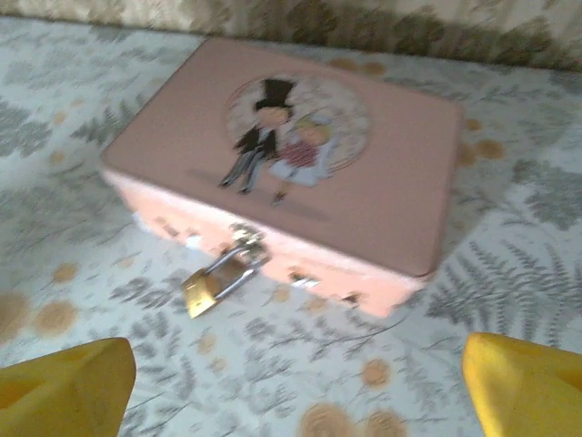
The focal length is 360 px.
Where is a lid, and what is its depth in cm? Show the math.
Pixel: (338, 157)
Endpoints: (152, 98), (448, 194)
Size in the image = √((448 - 152)² + (194 - 98)²) = 311 px
Real size ≈ 23.9 cm
Depth = focal length × real size / size in the image = 360 × 23.9 / 311 = 27.7 cm
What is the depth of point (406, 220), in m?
0.23
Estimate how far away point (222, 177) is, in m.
0.25
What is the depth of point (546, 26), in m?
0.45
